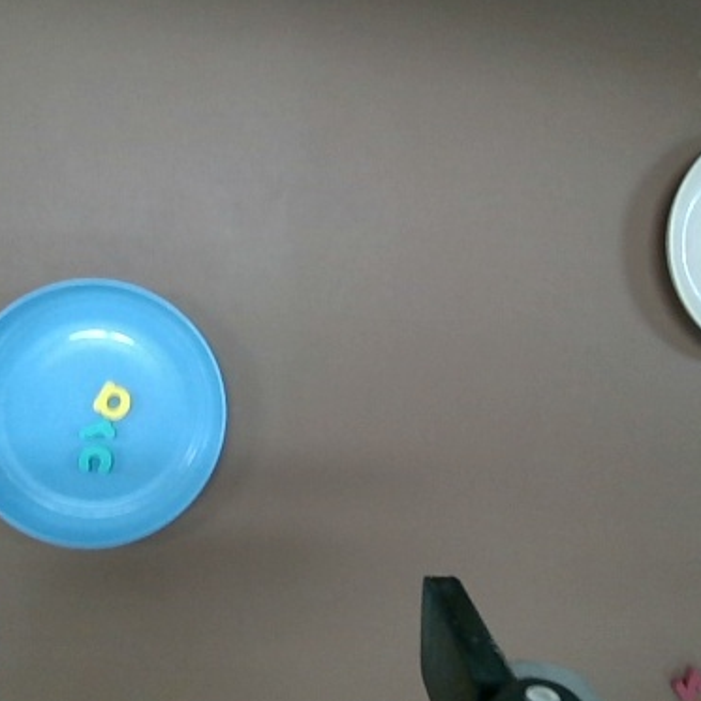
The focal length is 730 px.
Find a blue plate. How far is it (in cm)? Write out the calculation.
Position in the image: (89, 403)
Edge pixels: (90, 280), (90, 547)
Size in pixels = 547 - 280 = 267 px
Actual size: about 19.8 cm
Distance from the camera = focal length * actual size / size in pixels = 730 * 19.8 / 267 = 54.1 cm
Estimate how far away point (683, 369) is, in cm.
60.8
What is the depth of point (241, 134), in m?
0.569
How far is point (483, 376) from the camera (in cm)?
58.9
